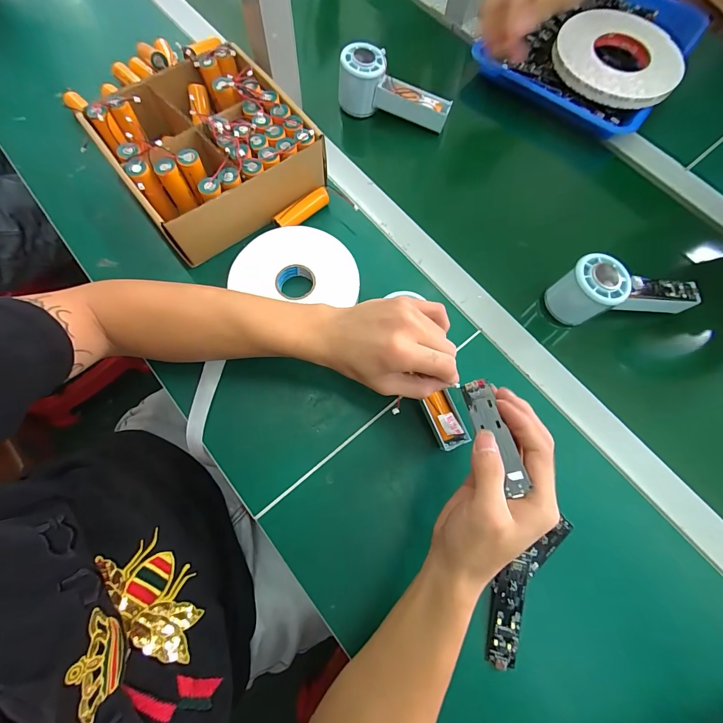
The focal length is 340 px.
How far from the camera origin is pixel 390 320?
0.841ft

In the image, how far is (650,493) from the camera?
1.090 ft

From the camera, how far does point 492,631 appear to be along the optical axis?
29.7 cm

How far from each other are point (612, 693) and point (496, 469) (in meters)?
0.26

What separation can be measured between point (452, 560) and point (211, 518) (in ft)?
0.88

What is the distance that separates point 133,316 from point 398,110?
42.6 cm

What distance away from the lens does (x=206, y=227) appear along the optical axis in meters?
0.36

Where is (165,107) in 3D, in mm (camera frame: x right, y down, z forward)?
(-209, -271, 367)

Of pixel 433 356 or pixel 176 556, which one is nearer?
pixel 433 356

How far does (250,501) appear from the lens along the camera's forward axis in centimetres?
32.1

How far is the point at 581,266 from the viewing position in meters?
0.35

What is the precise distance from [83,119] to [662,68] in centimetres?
70.6

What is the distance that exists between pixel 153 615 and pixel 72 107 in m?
0.59

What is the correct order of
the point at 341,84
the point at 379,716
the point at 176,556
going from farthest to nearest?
the point at 341,84 > the point at 176,556 > the point at 379,716

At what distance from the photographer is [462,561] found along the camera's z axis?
0.767ft

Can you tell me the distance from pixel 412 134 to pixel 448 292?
0.26 meters

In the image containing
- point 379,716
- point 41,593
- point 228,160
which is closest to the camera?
point 41,593

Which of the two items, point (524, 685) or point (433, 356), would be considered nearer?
point (433, 356)

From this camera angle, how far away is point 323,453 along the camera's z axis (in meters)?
0.34

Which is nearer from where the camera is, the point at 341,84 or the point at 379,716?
the point at 379,716

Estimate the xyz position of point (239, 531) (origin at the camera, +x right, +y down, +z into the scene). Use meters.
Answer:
(-0.141, 0.197, 0.397)

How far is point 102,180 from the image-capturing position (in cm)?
41.2

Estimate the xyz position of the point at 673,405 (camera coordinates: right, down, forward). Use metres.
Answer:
(0.425, 0.060, 0.469)
